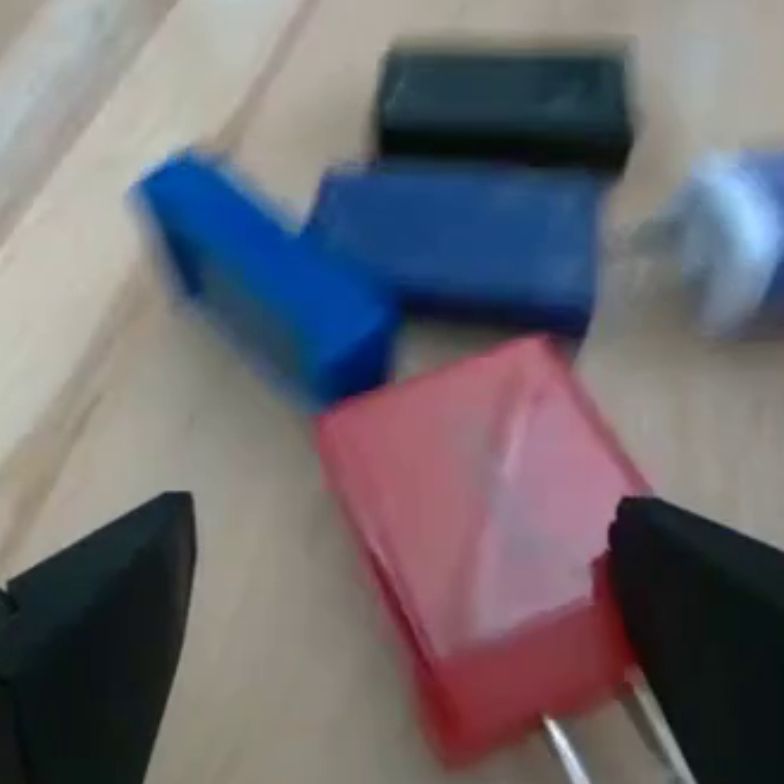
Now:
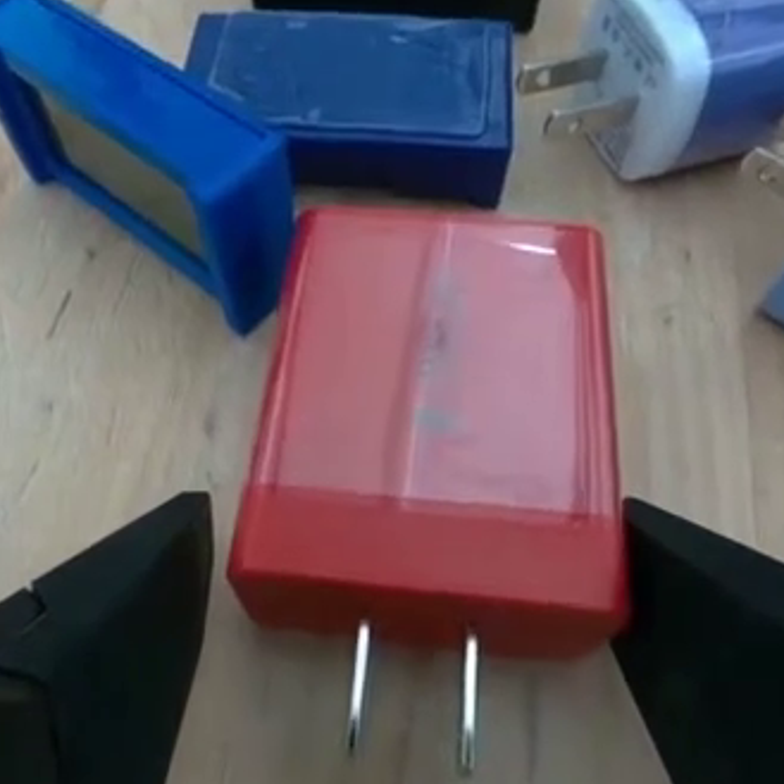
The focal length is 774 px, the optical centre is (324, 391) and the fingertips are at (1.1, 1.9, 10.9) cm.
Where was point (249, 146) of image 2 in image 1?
[359, 315]
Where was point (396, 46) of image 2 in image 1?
[497, 211]
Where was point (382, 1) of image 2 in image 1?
[487, 160]
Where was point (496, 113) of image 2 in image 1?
[583, 276]
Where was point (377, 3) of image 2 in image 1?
[483, 162]
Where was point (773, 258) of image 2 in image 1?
out of view
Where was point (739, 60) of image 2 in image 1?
out of view
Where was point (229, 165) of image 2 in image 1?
[346, 329]
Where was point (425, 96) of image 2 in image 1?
[520, 258]
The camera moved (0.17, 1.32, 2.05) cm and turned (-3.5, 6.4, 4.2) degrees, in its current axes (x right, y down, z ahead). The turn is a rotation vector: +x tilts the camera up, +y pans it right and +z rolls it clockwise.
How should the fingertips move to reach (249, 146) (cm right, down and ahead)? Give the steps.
Same point in image 1: (359, 315)
Lens distortion: small
Without the rotation = (359, 315) rotated by (3.5, -6.4, -4.2) degrees = (265, 268)
Parallax in y = 268 − 146 = 122 px
Pixels from centre = 268 − 391 = -123 px
Depth = (focal length × move down − pixels from centre × move ahead) ÷ parallax = (774 × 1.32 − (-123) × 2.05) ÷ 122 = (1021.68 − (-252.15)) ÷ 122 = 1273.83 ÷ 122 = 10.4 cm
Right of the camera = (x − centre x) × depth ÷ focal length = (249 − 324) × 10.4 ÷ 774 = -1.0 cm
Down from the camera = (y − centre y) × depth ÷ focal length = (146 − 391) × 10.4 ÷ 774 = -3.3 cm
Offset = (right, down, depth) − fingertips = (-1.0, -3.3, 10.4) − (1.1, 1.9, 10.9) = (-2.1, -5.2, -0.5) cm
Would closing now pinch that exact spot? no
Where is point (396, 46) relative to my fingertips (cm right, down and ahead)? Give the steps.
Same point in image 1: (497, 211)
Lens distortion: small
Without the rotation = (497, 211) rotated by (3.5, -6.4, -4.2) degrees = (395, 155)
Parallax in y = 155 − 46 = 109 px
Pixels from centre = 155 − 391 = -236 px
Depth = (focal length × move down − pixels from centre × move ahead) ÷ parallax = (774 × 1.32 − (-236) × 2.05) ÷ 109 = (1021.68 − (-483.8)) ÷ 109 = 1505.48 ÷ 109 = 13.8 cm
Right of the camera = (x − centre x) × depth ÷ focal length = (396 − 324) × 13.8 ÷ 774 = 1.3 cm
Down from the camera = (y − centre y) × depth ÷ focal length = (46 − 391) × 13.8 ÷ 774 = -6.2 cm
Offset = (right, down, depth) − fingertips = (1.3, -6.2, 13.8) − (1.1, 1.9, 10.9) = (0.2, -8.1, 2.9) cm
Would closing now pinch that exact spot? no
